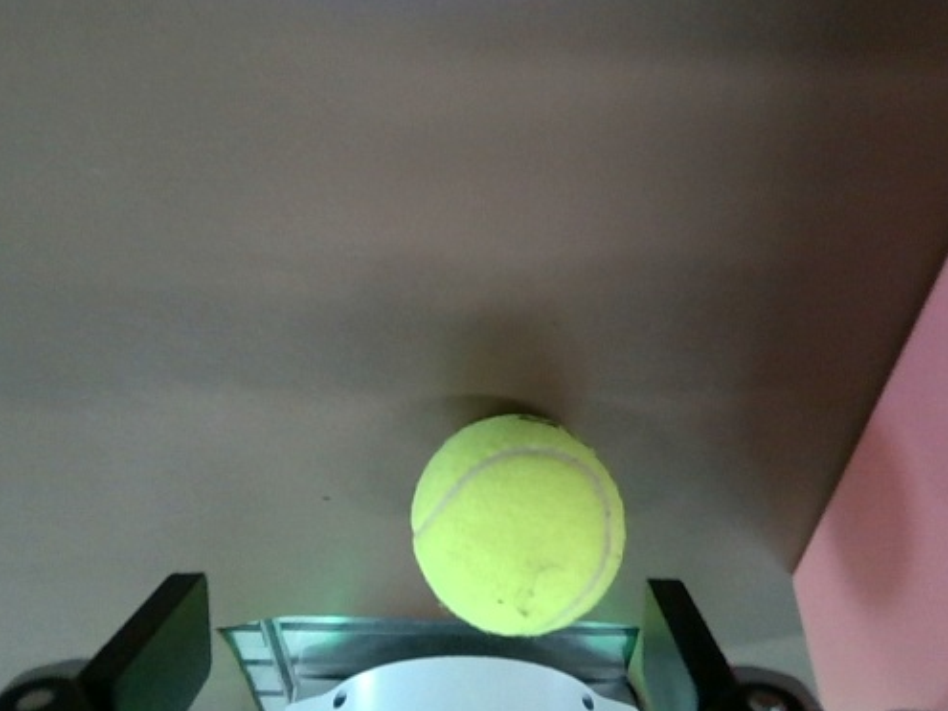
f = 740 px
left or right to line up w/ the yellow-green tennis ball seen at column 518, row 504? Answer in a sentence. In the photo, the yellow-green tennis ball seen at column 518, row 504 is found to the right of the gripper.
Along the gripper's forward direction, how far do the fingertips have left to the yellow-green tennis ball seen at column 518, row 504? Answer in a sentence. The along-axis distance from the fingertips to the yellow-green tennis ball seen at column 518, row 504 works out to 5.9 cm.
